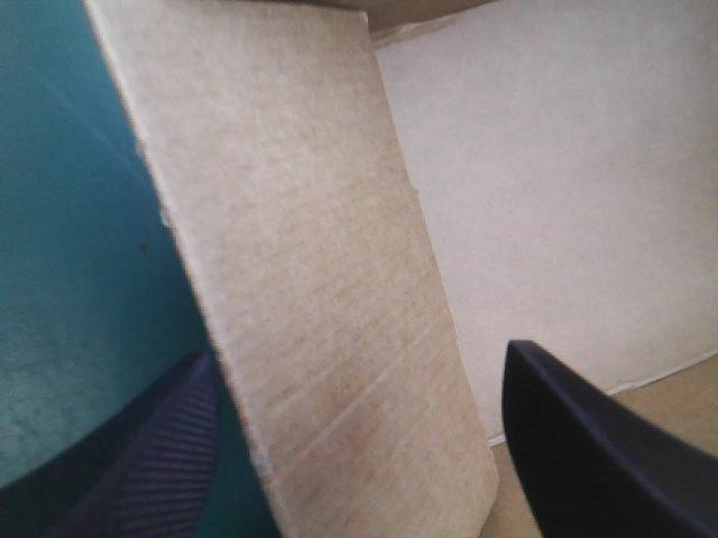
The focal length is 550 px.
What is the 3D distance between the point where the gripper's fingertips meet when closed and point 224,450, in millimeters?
132

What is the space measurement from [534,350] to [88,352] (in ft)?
0.57

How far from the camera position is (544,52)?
9.20 inches

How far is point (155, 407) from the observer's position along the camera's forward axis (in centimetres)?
9.2

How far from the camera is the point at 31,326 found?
0.21m

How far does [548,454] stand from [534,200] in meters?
0.16

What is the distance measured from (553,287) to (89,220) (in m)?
0.19

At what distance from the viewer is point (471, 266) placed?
23.6cm

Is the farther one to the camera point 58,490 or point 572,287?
point 572,287

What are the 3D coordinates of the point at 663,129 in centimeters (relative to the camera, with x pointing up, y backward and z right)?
(4.9, -24.6, 13.6)

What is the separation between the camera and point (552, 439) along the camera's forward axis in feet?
0.31

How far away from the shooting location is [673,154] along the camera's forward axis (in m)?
0.25

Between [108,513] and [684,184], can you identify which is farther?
[684,184]

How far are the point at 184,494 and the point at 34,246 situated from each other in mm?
149

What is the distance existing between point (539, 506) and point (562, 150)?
0.17 meters

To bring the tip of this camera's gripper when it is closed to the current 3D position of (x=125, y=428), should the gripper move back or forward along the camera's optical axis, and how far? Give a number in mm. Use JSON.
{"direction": "back", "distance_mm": 34}

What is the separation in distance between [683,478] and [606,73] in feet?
0.69

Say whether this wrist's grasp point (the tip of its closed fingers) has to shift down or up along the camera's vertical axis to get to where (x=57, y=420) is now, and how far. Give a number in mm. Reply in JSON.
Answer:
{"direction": "down", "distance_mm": 38}

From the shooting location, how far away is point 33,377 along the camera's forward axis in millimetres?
212

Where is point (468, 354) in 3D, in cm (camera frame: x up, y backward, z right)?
(-4.9, -24.0, 4.9)

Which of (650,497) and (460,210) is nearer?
(650,497)

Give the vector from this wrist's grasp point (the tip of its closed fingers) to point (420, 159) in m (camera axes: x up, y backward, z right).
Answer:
(0.065, -0.109, 0.026)

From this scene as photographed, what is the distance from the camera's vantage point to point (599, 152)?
0.795 ft

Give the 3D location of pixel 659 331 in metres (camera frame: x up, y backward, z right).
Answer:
(-0.041, -0.253, 0.137)

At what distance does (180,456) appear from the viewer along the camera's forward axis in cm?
9.6
